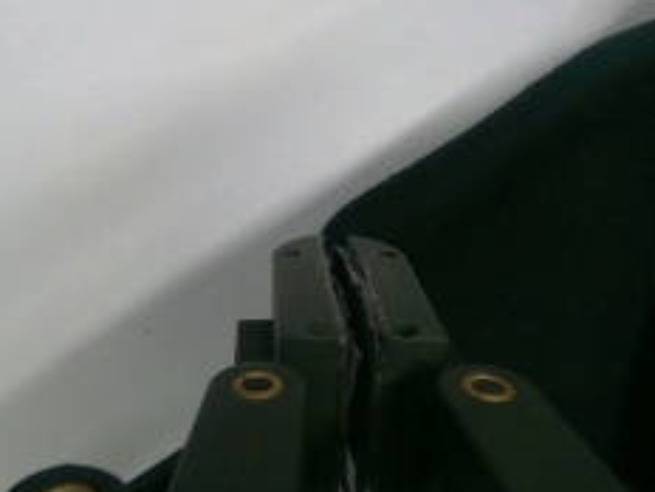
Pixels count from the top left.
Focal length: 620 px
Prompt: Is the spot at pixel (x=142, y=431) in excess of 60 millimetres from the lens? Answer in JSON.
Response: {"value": true}

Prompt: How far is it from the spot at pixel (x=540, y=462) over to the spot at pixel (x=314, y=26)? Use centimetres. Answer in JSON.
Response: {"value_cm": 18.5}

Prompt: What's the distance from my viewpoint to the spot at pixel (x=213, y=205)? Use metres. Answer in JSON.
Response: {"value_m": 0.181}

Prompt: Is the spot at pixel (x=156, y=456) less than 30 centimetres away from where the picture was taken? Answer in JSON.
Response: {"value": true}

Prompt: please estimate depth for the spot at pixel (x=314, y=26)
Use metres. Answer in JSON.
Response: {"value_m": 0.216}

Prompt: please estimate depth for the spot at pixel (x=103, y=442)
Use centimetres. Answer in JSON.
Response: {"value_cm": 15.0}

